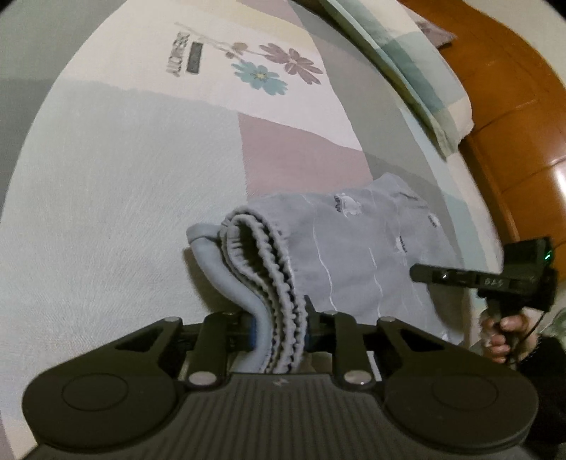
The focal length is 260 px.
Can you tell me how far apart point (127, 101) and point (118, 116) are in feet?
0.063

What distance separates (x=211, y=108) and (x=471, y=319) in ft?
1.510

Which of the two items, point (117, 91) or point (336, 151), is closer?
point (117, 91)

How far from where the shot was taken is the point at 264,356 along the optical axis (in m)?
0.110

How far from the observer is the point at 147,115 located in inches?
6.57

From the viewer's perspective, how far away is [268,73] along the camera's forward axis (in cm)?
28.3

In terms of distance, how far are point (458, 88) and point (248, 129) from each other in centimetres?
71.4

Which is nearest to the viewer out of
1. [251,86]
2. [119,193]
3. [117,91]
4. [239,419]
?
[239,419]

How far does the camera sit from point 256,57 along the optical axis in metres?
0.286

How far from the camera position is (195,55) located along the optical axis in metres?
0.226

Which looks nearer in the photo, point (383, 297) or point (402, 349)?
point (402, 349)

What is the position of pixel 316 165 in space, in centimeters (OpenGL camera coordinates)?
(3.5, 7.2, -25.0)

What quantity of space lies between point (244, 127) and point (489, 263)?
0.617 metres

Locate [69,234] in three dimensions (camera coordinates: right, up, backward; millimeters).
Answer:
(-117, 2, -112)

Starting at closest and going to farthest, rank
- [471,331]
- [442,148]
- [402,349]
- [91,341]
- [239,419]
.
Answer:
[239,419], [402,349], [91,341], [471,331], [442,148]

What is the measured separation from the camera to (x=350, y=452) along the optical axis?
0.123ft

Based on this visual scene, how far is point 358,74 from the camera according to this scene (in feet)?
1.528

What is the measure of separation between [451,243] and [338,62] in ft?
1.331

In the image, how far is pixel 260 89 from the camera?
257mm

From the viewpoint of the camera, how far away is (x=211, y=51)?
9.62 inches

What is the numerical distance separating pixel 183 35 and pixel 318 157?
225 millimetres

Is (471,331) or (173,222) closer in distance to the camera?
(173,222)

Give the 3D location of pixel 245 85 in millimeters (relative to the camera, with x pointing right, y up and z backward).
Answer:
(-38, 164, -247)
